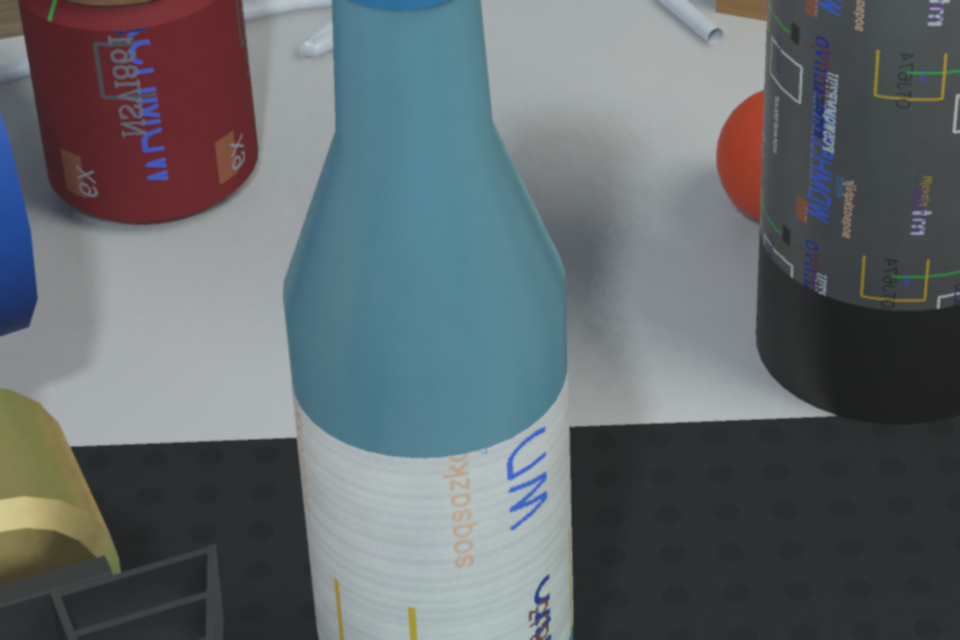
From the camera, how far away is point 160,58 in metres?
0.764

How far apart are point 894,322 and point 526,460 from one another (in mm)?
181

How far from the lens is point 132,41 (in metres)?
0.758

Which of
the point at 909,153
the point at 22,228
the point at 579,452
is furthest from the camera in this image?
the point at 579,452

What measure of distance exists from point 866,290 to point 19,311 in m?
0.223

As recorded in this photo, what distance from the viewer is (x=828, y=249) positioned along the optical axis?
2.258ft

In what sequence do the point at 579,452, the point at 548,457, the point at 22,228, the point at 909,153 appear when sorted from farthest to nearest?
the point at 579,452 > the point at 909,153 > the point at 22,228 > the point at 548,457

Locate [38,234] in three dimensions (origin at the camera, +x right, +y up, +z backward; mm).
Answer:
(-137, 27, -804)

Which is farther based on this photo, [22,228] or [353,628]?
[22,228]

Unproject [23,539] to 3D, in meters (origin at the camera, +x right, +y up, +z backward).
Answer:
(-0.090, -0.043, -0.509)

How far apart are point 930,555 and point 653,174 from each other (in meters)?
0.189

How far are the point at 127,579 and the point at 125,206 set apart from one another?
0.965 ft

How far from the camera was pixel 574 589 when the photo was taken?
669 mm

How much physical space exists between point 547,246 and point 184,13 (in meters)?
0.255

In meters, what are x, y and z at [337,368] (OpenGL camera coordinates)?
(-0.029, -0.010, -0.529)

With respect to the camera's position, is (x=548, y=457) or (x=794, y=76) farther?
(x=794, y=76)

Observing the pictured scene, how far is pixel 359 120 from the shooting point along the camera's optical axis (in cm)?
50.7

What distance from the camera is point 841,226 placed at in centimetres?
68.1

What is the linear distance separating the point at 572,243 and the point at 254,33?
167 millimetres

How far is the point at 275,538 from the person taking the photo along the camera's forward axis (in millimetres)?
689

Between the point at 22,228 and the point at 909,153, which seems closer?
the point at 22,228

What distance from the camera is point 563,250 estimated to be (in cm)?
78.7

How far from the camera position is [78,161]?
79.0cm
